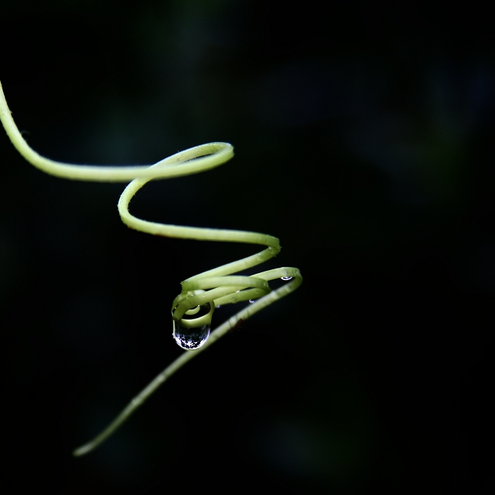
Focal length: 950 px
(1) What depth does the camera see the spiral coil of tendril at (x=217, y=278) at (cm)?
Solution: 9.0
